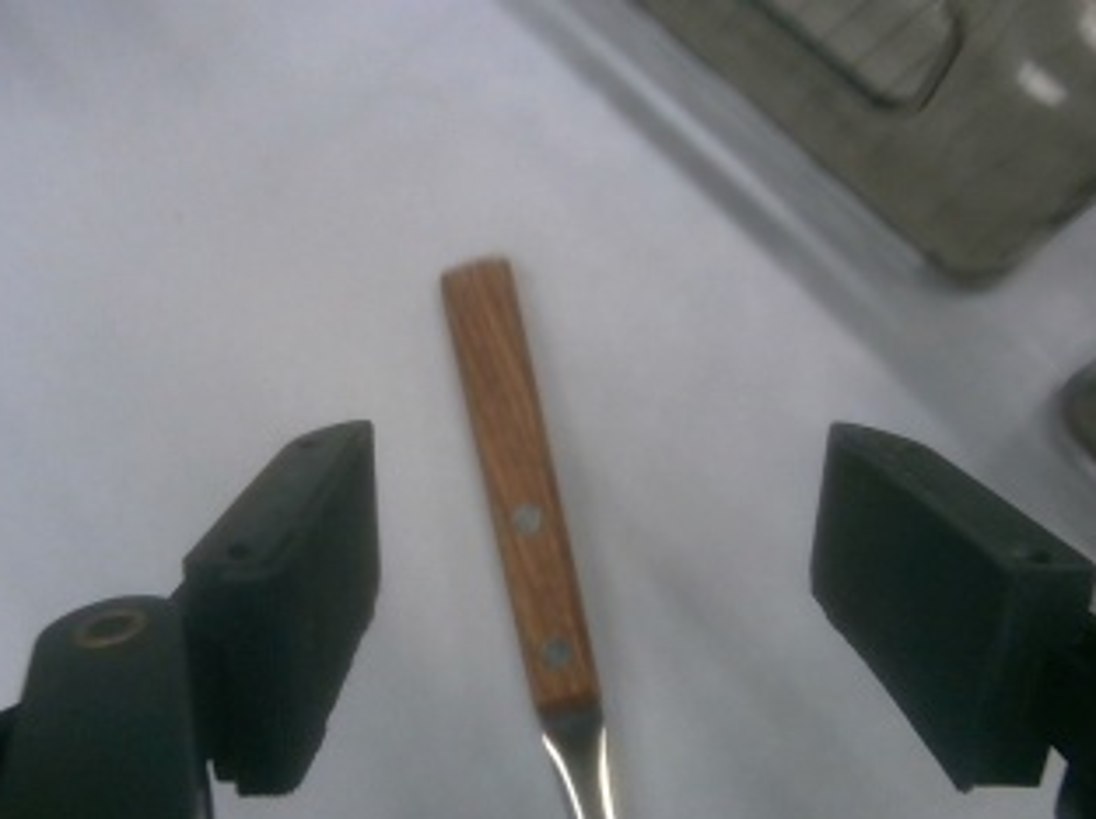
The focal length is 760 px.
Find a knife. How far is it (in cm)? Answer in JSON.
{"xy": [484, 320], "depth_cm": 17.2}
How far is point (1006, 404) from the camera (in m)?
0.162
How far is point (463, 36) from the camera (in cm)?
20.0
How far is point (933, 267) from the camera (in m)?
0.170
